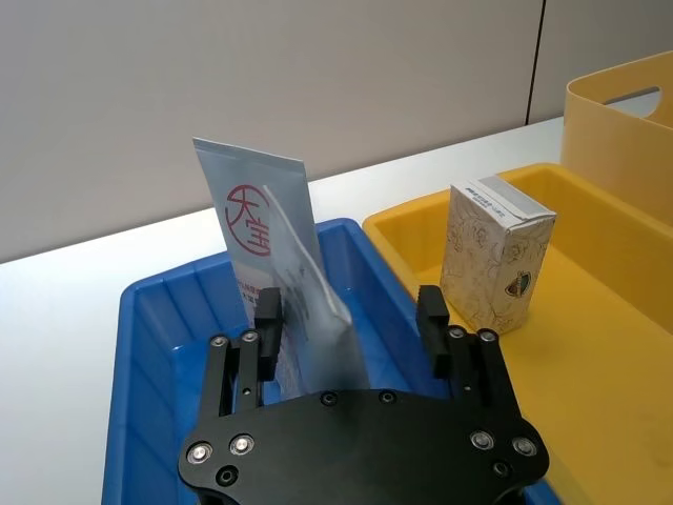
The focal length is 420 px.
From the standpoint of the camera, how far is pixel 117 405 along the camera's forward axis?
0.727 feet

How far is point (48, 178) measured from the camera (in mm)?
412

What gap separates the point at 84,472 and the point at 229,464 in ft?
0.748

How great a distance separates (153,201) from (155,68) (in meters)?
0.143

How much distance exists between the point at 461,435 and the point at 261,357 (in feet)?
0.242

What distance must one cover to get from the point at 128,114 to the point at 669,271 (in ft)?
1.540

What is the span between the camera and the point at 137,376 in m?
0.247

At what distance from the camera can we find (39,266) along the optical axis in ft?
1.390

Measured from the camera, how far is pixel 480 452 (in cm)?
10.4

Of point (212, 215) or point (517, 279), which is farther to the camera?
point (212, 215)

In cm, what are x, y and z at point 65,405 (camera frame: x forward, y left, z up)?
(30.3, 20.0, -11.2)

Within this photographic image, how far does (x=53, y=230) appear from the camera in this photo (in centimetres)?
44.4

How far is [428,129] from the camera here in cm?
53.8

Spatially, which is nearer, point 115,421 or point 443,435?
point 443,435

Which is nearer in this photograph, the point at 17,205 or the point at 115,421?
the point at 115,421

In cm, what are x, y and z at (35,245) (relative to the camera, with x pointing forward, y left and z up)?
(44.6, 32.8, 0.9)

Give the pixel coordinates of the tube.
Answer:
[282, 276]

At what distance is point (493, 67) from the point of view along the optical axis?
514 mm
